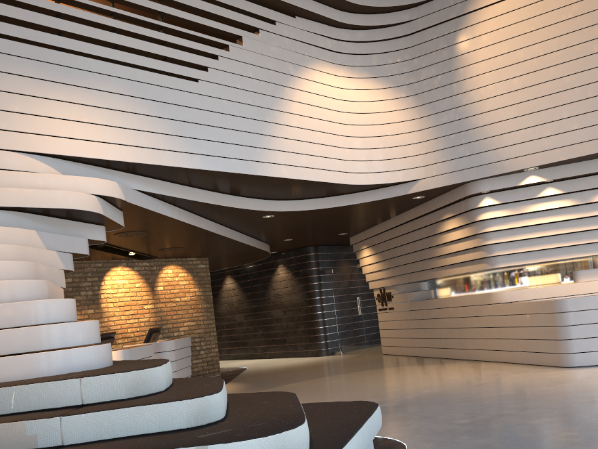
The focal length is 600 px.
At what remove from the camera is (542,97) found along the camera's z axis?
8092 millimetres

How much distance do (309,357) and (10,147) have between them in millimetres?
10028

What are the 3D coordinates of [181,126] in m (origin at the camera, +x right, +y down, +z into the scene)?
(-1.32, -1.08, 6.83)

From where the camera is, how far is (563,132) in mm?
7918

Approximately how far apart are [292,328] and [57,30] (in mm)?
10124

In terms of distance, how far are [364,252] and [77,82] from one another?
323 inches

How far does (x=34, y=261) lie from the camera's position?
207 inches

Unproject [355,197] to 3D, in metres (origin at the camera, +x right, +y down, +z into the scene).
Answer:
(0.88, -0.42, 9.37)

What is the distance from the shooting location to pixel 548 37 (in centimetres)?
811

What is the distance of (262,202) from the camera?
29.5ft

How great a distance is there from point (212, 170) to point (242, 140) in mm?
653

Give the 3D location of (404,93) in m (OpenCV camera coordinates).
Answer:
(1.58, -1.94, 9.12)

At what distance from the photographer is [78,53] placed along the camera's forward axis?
6196mm

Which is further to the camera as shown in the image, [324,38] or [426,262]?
[426,262]

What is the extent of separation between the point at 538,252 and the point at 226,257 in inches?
266

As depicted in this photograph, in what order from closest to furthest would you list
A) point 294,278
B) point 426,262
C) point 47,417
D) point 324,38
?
point 47,417
point 324,38
point 426,262
point 294,278

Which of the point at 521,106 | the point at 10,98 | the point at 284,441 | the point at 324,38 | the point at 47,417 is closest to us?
the point at 284,441

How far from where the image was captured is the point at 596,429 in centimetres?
437

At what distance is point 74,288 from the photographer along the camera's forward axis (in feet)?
35.2

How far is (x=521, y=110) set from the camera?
27.0 feet

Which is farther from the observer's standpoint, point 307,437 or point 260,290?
point 260,290

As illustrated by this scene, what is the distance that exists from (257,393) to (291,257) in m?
10.4

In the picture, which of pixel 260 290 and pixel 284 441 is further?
pixel 260 290
